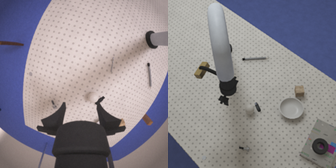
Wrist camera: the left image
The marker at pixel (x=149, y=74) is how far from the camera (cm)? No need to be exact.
29cm
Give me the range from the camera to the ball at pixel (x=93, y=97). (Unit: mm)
288mm
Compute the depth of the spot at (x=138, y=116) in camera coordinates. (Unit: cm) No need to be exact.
39cm
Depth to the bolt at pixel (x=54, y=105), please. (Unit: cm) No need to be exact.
33cm
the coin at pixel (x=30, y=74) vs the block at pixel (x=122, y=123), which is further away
the block
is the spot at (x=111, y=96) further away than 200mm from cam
yes
